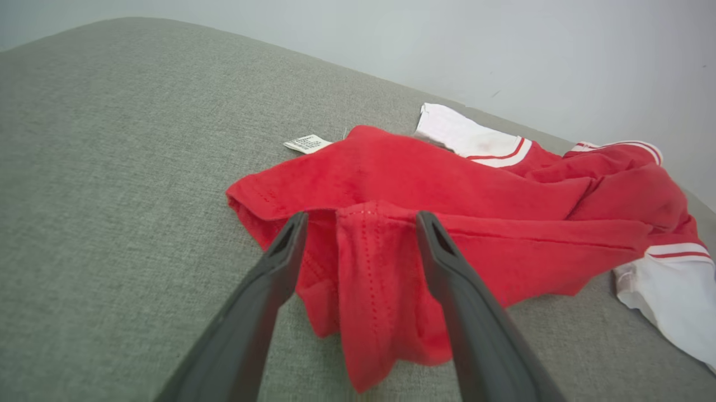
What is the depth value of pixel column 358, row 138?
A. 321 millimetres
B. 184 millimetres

B

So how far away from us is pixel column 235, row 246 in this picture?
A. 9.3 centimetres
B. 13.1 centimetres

B

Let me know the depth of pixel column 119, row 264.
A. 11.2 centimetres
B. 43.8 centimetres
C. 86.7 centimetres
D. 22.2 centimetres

A

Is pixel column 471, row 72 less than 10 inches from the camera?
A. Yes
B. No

B

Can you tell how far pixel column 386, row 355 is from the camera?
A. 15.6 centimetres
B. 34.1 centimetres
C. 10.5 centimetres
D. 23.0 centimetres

C

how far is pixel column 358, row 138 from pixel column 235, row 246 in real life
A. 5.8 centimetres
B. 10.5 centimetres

B

